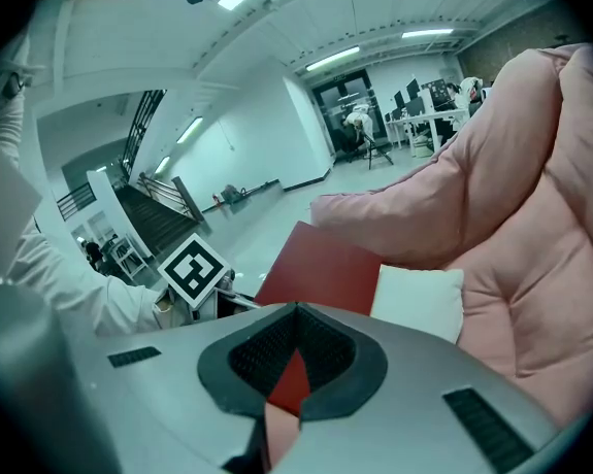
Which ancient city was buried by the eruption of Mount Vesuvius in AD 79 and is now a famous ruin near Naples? The city was Pompeii.
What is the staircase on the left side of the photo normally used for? It is used for walking up or down between floors.
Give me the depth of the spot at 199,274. 162 mm
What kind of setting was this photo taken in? Indoors, in an office-like space
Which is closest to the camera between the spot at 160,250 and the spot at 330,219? the spot at 330,219
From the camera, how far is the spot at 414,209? 253 mm
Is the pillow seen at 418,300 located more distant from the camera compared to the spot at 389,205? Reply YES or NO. NO
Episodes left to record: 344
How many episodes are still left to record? 344 episodes
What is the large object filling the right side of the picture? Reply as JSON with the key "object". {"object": "pink padded seat"}
